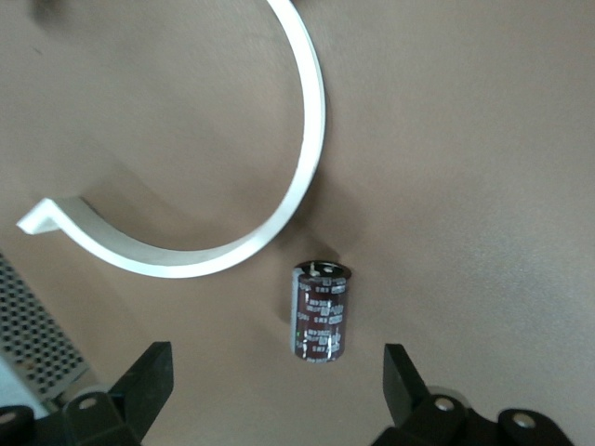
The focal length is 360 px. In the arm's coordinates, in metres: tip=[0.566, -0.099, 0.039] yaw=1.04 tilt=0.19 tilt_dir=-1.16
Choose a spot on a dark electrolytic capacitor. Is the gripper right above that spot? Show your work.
Dark electrolytic capacitor: pixel (319, 311)
Going straight down, the gripper lands at: (286, 331)
Gap right in the image ≈ 0.018 m
Gap up in the image ≈ 0.015 m
Image right, in the arm's axes = (cos(yaw), sin(yaw)) = (cos(1.04), sin(1.04)) = (0.506, 0.862)
Image up, in the arm's axes = (-sin(yaw), cos(yaw)) = (-0.862, 0.506)
Move = gap right × image right + gap up × image up = 0.018 × (0.506, 0.862) + 0.015 × (-0.862, 0.506) = (-0.004, 0.023) m
Goal = tip + move = (0.566, -0.099) + (-0.004, 0.023) = (0.562, -0.076) m
Length of the move = √((-0.004)² + 0.023²) = 0.023 m
Lined up (within 0.02 m)? 0.023 ≥ 0.02, so no
